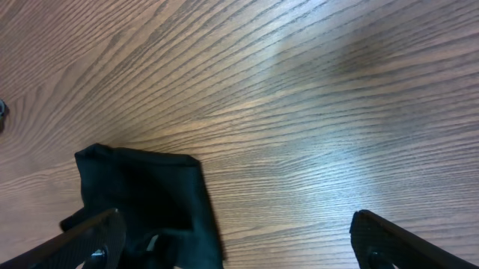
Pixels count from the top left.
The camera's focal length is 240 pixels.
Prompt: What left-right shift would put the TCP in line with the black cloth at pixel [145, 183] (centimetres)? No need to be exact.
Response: left 13 centimeters

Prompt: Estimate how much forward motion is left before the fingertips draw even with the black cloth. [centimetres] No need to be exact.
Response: 21 centimeters

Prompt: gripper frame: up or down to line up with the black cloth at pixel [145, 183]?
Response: down

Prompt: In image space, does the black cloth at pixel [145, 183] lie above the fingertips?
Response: yes

